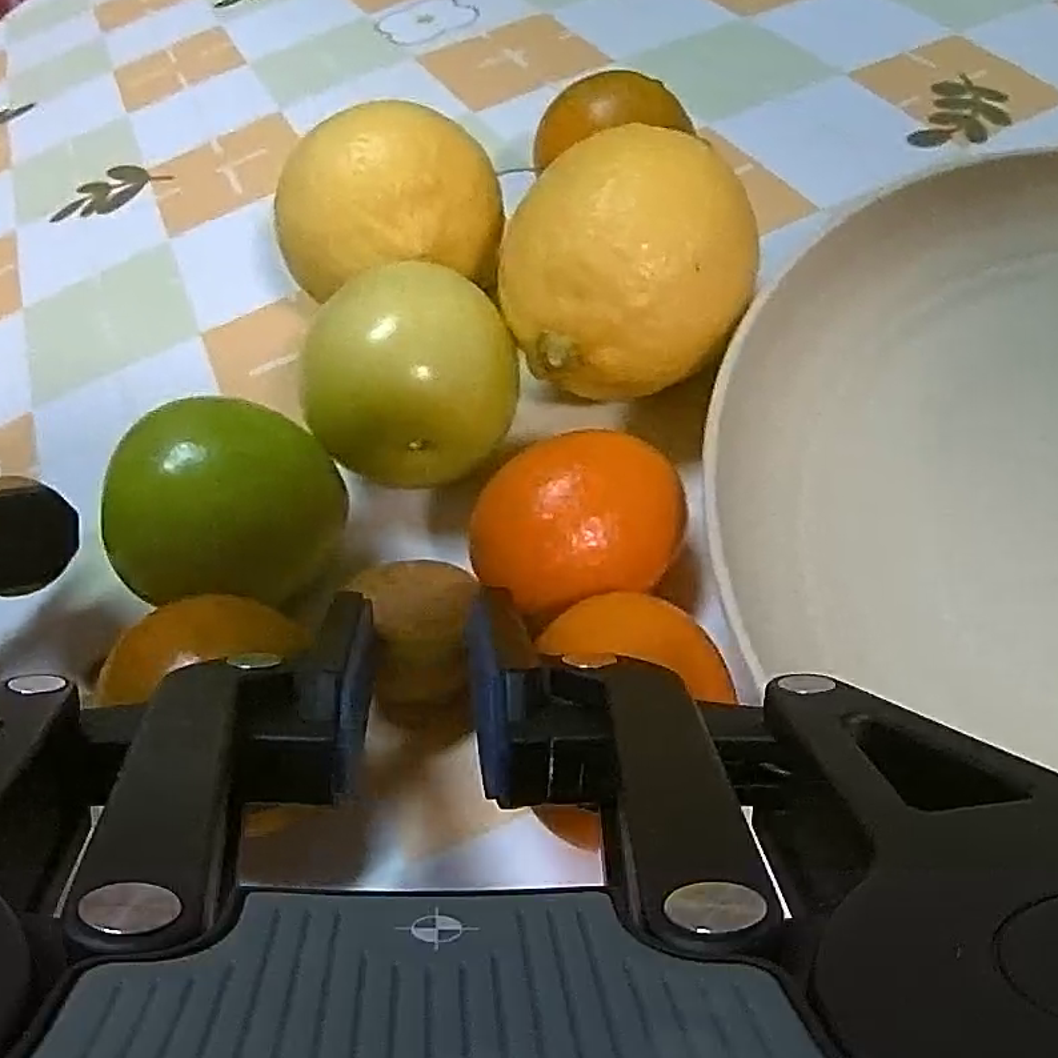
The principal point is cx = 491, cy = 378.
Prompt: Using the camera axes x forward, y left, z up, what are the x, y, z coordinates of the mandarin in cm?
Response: 17.5, -2.6, -2.3

